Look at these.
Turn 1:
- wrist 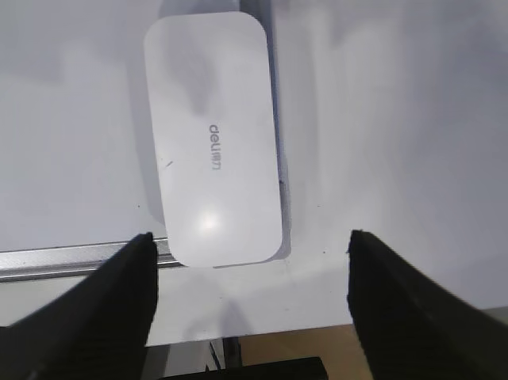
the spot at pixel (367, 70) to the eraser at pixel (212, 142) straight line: 4 in
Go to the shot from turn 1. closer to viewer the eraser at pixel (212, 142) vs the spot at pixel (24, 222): the eraser at pixel (212, 142)
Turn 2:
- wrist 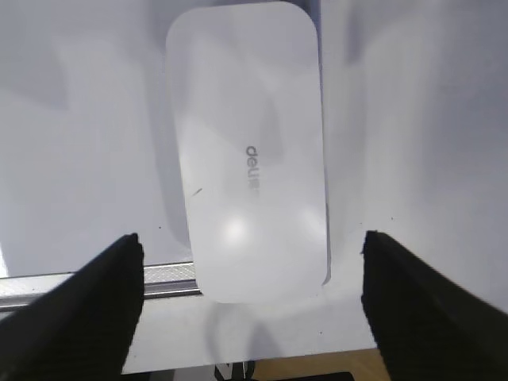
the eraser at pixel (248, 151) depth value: 7 in
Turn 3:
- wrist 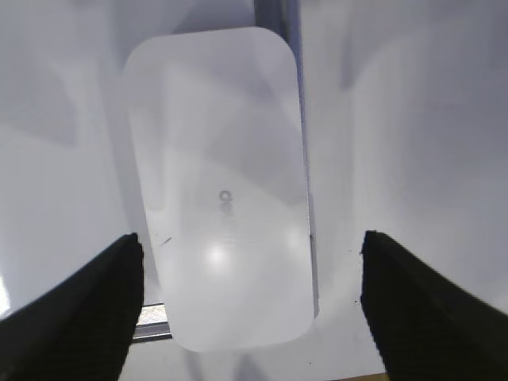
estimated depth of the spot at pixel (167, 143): 6 in
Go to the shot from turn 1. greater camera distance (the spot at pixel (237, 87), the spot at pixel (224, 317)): the spot at pixel (224, 317)
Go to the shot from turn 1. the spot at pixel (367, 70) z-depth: 9 in
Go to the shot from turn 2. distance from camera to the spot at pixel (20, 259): 8 in
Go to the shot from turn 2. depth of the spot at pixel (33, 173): 8 in
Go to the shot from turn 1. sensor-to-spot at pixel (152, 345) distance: 10 in
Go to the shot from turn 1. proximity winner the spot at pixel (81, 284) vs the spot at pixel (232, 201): the spot at pixel (81, 284)
